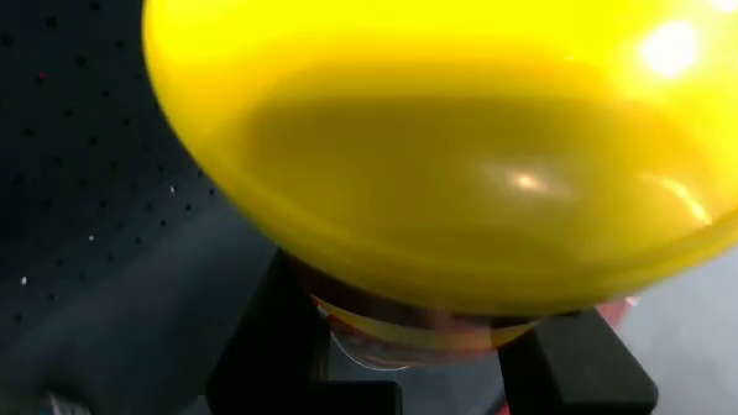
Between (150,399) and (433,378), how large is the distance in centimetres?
19.6

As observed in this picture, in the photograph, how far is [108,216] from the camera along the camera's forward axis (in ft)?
1.10

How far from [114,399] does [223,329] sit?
0.271 feet

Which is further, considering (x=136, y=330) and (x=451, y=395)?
(x=136, y=330)

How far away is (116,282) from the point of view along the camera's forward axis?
35.1 centimetres

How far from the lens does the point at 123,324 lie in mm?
322

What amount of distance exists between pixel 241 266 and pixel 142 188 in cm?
10.7

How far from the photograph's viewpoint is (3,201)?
0.938ft

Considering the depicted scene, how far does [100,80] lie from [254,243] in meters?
0.17

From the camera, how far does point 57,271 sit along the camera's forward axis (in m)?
0.33

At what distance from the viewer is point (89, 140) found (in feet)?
1.00

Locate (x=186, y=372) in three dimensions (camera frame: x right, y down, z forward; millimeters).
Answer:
(-130, 118, 288)

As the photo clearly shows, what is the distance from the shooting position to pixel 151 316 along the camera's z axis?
322mm

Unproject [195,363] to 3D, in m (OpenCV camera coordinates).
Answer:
(-0.125, 0.113, 0.291)

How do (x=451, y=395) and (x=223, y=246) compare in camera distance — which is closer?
(x=451, y=395)

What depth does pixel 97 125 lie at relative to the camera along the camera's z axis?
0.30 meters

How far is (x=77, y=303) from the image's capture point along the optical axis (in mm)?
343

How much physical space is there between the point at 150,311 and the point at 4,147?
15.1 cm

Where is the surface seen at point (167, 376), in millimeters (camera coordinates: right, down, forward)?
(-143, 121, 288)

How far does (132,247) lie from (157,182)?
0.07 m
